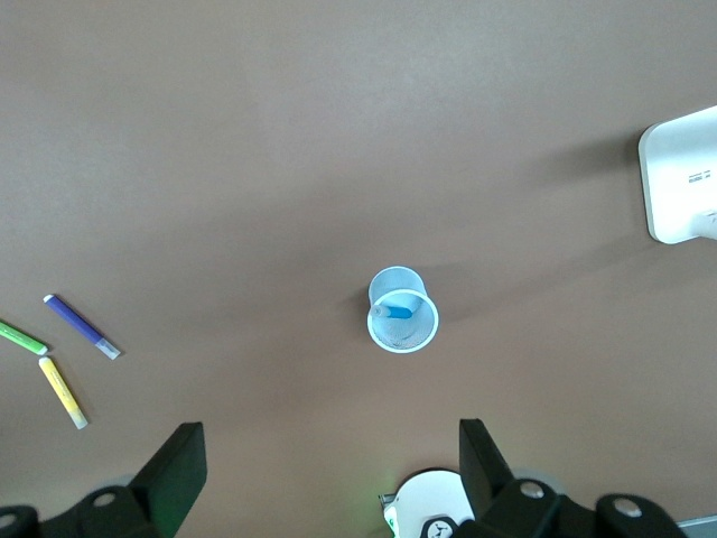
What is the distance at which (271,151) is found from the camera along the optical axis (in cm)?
57.7

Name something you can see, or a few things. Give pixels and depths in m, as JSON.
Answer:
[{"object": "blue marker", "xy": [394, 312], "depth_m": 0.615}]

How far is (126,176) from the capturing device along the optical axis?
58.7 centimetres

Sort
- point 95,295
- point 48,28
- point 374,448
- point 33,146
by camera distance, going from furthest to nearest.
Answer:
point 374,448 > point 95,295 > point 33,146 > point 48,28

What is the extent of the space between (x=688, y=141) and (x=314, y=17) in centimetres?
50.3

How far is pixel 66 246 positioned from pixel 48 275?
5.7 cm

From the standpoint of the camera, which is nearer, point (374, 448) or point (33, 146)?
point (33, 146)

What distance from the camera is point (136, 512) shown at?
3.91 inches

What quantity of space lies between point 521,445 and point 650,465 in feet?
0.766

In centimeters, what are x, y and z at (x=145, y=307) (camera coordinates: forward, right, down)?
(64.8, -32.4, 5.5)

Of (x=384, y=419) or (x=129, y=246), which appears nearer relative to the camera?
(x=129, y=246)

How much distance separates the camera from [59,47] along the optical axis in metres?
0.537

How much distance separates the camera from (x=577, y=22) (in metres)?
0.529

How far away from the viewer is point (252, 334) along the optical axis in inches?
26.07

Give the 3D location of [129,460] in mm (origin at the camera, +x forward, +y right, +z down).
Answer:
(737, -397, 325)

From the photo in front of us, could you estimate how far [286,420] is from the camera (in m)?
0.712

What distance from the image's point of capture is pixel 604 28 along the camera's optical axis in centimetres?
53.1

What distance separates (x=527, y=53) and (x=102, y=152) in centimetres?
56.8
